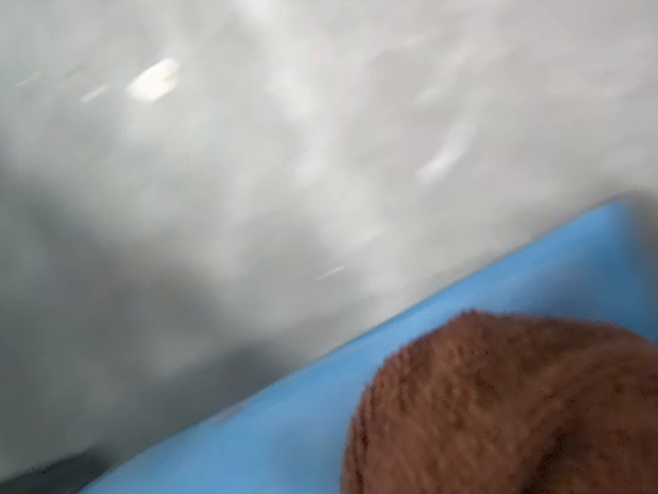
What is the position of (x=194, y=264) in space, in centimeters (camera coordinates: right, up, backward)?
(-3.2, -0.3, -15.9)

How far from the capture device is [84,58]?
0.181 m

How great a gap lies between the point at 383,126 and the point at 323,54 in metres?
0.022

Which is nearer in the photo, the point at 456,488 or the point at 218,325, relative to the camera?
the point at 456,488

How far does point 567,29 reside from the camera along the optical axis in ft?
0.339

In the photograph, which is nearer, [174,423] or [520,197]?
[520,197]

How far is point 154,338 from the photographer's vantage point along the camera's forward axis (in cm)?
16.8

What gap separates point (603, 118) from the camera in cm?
10.1

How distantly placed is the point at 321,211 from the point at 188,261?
0.140ft

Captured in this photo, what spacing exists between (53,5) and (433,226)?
14.0 centimetres

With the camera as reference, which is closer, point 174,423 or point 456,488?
point 456,488

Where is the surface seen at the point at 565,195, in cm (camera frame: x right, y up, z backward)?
(4.2, 0.9, -10.5)

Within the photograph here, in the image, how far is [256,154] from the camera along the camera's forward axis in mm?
146

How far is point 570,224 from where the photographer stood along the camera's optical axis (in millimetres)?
102

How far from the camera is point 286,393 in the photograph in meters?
0.127

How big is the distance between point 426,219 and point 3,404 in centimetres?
15.9

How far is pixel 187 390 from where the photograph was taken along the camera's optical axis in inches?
6.37
